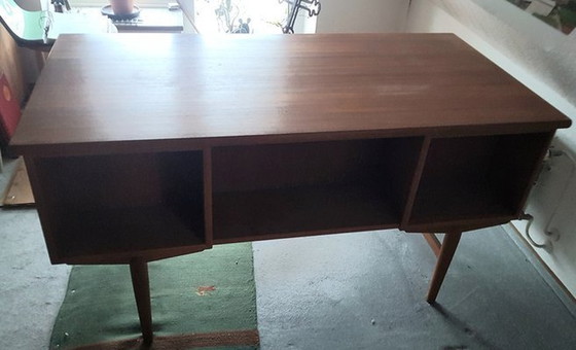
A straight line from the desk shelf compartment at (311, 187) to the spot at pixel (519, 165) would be 0.59 meters long.
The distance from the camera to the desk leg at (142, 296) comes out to 2.29 meters.
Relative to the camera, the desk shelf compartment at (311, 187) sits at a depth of 2.40 meters.
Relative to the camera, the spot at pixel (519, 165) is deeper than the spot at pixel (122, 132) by 0.36 meters.
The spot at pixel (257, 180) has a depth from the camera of 2.36 meters.
